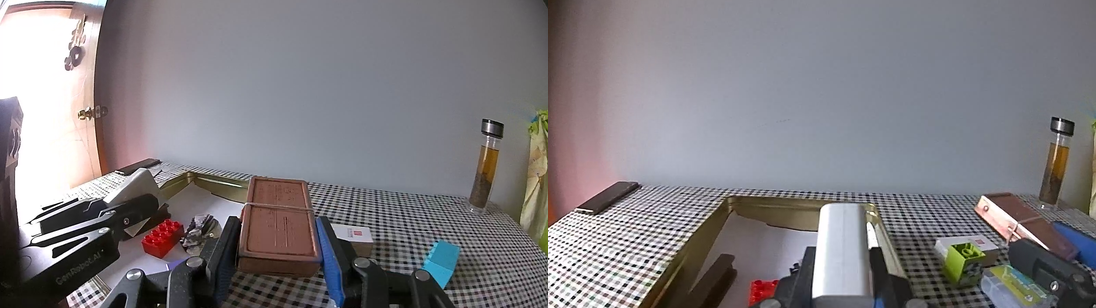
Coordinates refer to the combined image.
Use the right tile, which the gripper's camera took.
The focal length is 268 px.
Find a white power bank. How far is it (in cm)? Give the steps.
Position in the image: (842, 259)
Endpoints: (814, 269), (871, 269)
Apparent size = 871 - 814 = 57 px
Real size ~ 2.0 cm
Depth = focal length * real size / apparent size = 268 * 2.0 / 57 = 9.4 cm
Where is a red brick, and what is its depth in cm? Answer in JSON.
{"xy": [762, 290], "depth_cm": 20.7}
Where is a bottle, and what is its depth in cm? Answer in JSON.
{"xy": [1056, 164], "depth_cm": 46.6}
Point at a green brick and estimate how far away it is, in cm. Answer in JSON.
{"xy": [963, 259], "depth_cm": 24.4}
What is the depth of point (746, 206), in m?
0.335
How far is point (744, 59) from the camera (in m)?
0.443
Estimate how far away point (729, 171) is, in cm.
51.1
